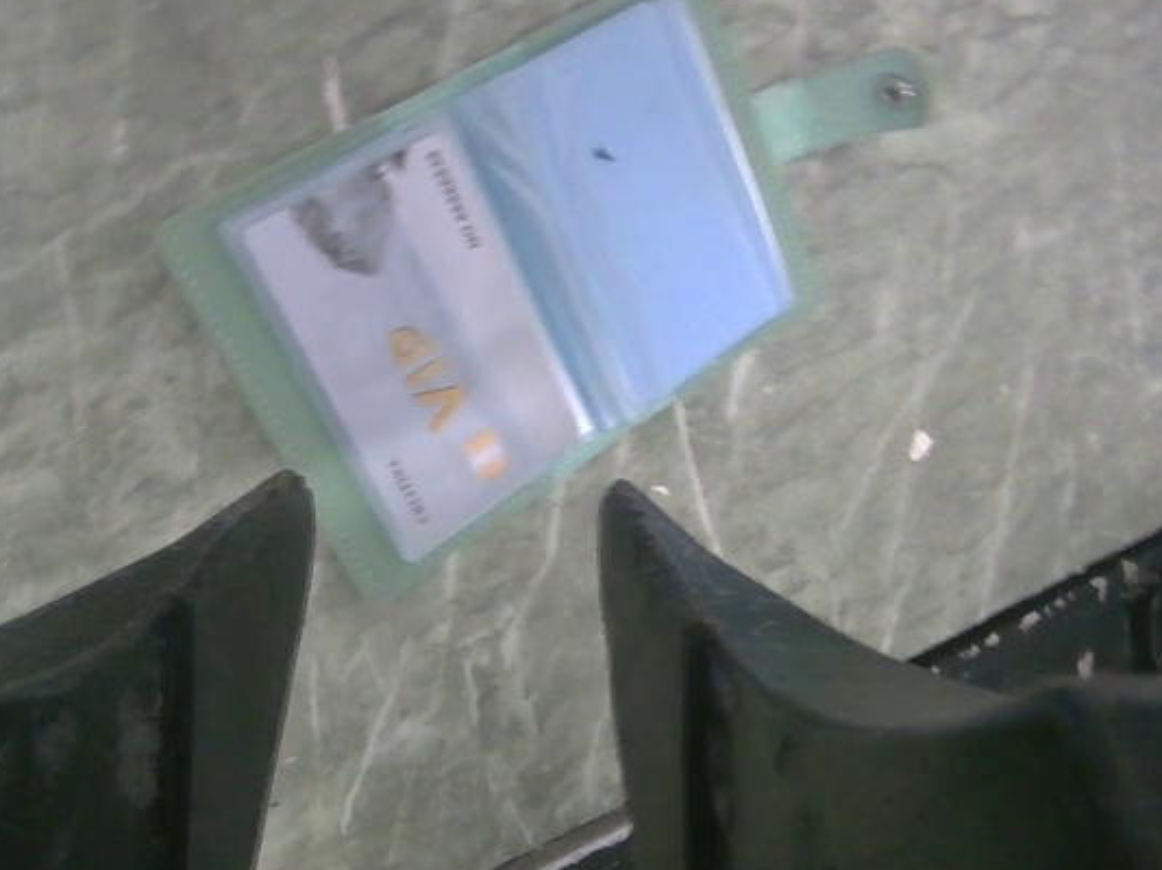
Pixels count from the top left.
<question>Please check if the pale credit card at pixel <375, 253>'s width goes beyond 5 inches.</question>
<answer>no</answer>
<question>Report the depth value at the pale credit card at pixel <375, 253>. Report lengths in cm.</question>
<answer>Roughly 21.9 centimeters.</answer>
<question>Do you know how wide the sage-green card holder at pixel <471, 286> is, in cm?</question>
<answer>My estimate is 10.0 centimeters.</answer>
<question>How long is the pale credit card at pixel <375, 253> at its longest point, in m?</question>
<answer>0.089 meters end to end.</answer>
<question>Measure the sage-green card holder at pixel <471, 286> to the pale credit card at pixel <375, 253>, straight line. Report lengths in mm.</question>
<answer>About 26 millimeters, straight-line.</answer>
